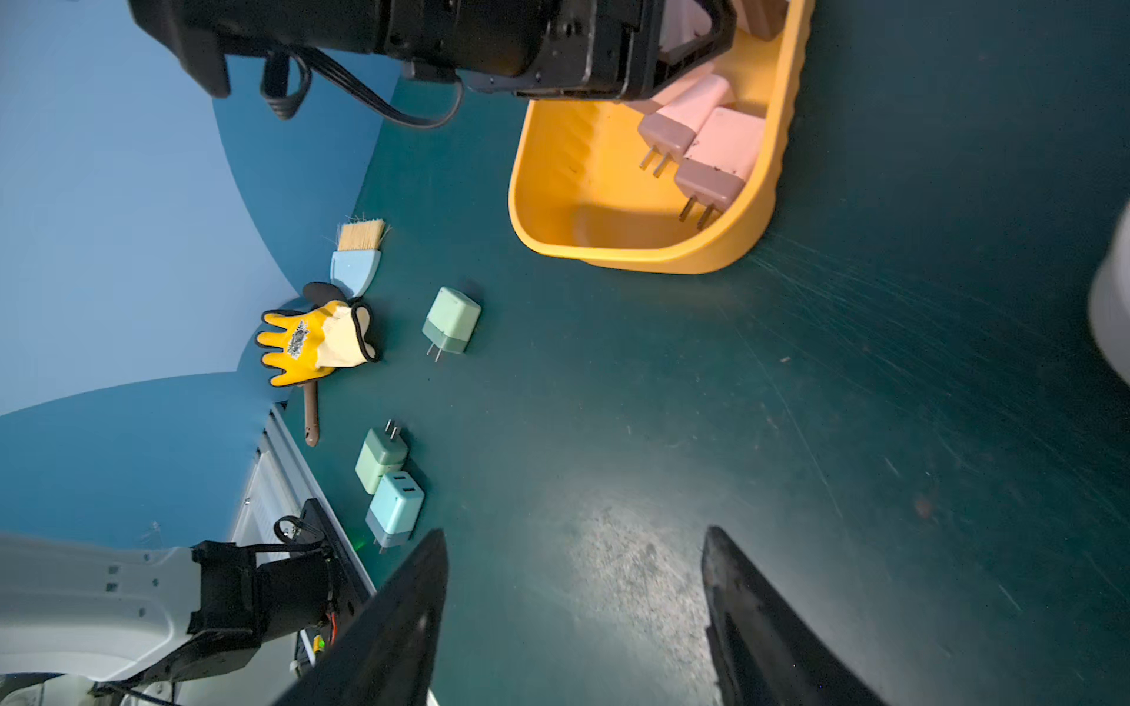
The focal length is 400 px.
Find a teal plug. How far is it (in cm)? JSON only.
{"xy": [453, 317], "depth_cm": 34.7}
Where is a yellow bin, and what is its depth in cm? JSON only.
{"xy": [594, 212], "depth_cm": 30.5}
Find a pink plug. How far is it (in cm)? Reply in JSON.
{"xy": [668, 128], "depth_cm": 24.6}
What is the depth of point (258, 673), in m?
0.48
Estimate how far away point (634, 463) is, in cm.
25.0
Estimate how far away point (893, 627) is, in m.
0.17
